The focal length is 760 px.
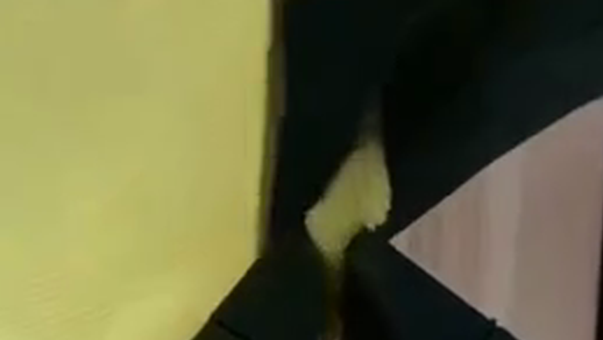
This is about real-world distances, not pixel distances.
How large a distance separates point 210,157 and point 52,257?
50 millimetres

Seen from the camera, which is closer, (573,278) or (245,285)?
(245,285)

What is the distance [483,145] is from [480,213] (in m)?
0.148

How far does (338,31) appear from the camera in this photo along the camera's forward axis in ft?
0.330

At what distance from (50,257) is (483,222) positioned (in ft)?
0.479

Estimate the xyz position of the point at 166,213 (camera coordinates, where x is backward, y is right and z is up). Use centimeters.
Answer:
(-19.9, -3.6, -1.1)

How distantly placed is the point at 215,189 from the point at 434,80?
101 mm

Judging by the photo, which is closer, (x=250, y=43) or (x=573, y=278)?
(x=250, y=43)

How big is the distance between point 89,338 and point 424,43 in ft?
0.381

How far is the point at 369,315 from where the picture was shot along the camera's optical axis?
0.263 ft

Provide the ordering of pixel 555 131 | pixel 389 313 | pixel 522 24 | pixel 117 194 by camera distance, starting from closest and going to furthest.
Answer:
1. pixel 389 313
2. pixel 522 24
3. pixel 117 194
4. pixel 555 131

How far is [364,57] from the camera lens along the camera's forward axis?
103mm

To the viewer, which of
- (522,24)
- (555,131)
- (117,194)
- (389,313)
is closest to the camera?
(389,313)

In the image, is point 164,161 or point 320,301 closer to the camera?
point 320,301

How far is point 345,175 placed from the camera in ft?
0.379

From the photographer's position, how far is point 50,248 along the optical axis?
182 millimetres

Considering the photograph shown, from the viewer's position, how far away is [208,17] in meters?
0.207

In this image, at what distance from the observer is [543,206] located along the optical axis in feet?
0.912

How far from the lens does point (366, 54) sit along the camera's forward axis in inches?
4.05

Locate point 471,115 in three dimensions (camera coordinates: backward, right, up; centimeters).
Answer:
(-11.3, 2.5, 0.8)

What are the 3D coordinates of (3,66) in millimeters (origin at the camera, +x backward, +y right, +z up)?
(-177, -72, 25)

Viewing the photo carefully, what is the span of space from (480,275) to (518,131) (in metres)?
0.152

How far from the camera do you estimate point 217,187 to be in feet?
0.680
